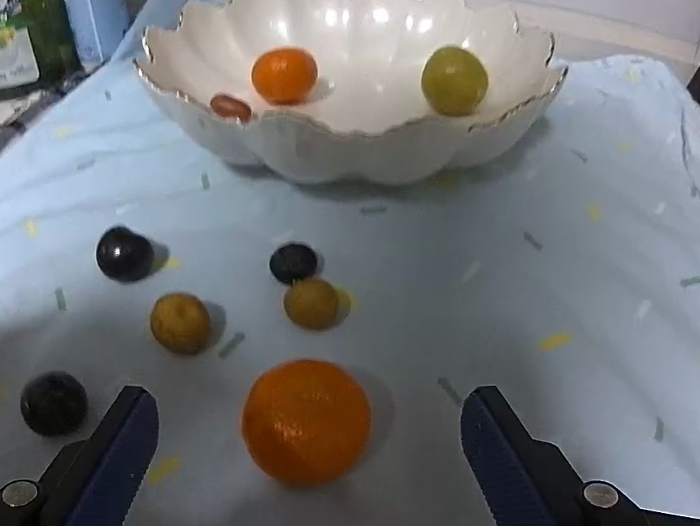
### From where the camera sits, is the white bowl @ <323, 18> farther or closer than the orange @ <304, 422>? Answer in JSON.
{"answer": "farther"}

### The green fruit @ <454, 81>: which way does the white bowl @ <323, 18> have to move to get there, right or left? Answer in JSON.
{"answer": "right"}

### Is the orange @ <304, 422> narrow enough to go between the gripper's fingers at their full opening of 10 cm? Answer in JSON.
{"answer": true}

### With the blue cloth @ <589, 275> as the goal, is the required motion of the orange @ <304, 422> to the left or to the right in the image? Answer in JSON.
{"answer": "right"}

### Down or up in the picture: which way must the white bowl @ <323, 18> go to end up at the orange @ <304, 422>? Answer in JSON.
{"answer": "down"}

